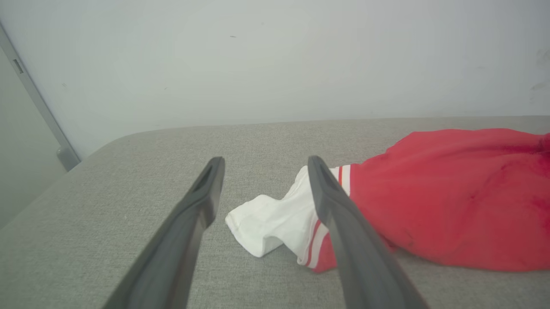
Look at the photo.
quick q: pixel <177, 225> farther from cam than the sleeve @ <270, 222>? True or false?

false

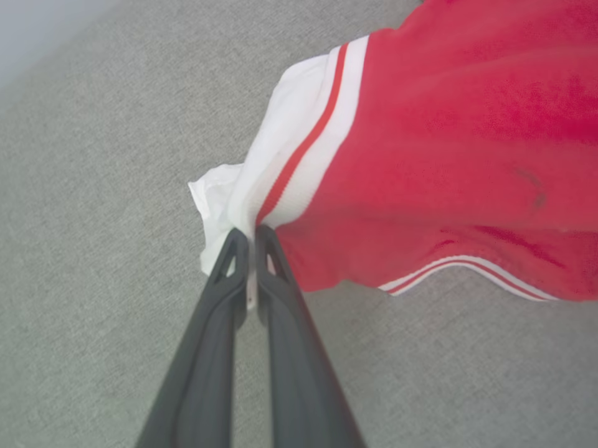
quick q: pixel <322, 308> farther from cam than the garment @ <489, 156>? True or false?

true

